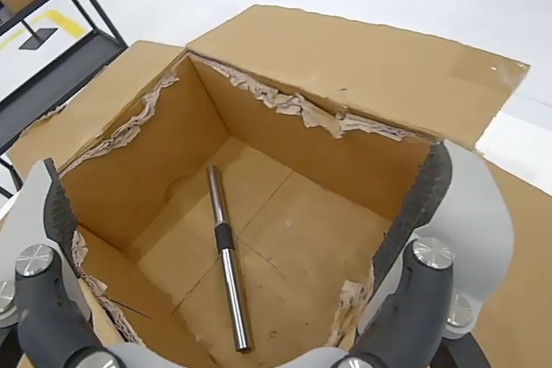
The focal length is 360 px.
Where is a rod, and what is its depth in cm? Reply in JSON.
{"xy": [222, 230], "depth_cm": 40.9}
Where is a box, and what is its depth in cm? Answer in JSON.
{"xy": [319, 118], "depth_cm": 31.3}
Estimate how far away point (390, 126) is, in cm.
26.2
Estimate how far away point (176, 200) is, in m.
0.48
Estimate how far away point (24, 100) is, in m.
1.48
